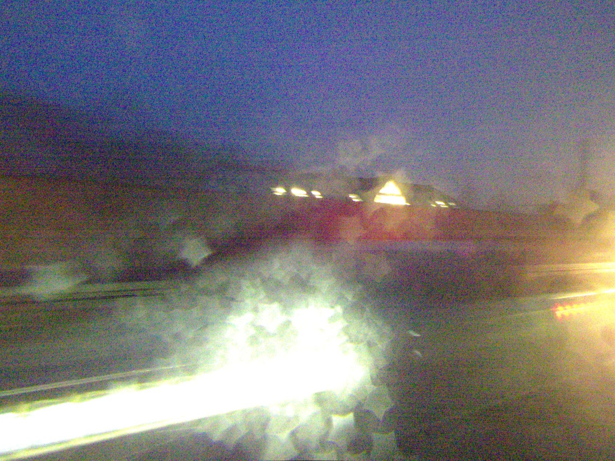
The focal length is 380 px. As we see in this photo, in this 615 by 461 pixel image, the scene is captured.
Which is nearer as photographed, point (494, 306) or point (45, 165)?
point (494, 306)

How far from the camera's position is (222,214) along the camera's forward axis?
22.2 ft

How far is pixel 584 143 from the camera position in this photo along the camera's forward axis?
22.7 meters

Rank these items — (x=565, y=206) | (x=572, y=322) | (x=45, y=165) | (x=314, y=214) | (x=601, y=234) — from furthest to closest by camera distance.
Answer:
1. (x=601, y=234)
2. (x=565, y=206)
3. (x=314, y=214)
4. (x=45, y=165)
5. (x=572, y=322)

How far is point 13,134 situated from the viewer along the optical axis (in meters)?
5.15

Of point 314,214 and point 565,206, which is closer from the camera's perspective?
point 314,214

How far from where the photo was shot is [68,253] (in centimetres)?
563

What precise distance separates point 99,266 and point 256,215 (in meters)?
2.69

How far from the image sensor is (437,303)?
288cm

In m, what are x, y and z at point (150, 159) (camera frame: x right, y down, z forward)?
(-2.49, -1.09, 6.04)

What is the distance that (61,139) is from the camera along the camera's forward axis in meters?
5.59

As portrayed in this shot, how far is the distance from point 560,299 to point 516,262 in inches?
21.6

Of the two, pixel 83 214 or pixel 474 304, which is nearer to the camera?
pixel 474 304

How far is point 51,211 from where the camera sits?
5.49 metres

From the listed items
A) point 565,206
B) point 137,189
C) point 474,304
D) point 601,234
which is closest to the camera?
point 474,304

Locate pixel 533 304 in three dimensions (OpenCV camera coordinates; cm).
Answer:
(191, 60, 316)

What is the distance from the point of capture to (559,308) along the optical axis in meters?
3.30

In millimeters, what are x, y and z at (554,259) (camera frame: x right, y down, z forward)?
(2387, 270, 3622)

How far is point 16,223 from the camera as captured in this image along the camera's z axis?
17.4 feet

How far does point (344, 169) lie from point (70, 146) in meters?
39.6

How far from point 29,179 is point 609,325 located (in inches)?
285

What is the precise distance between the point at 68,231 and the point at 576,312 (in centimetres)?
641

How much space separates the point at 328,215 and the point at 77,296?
4.68 meters
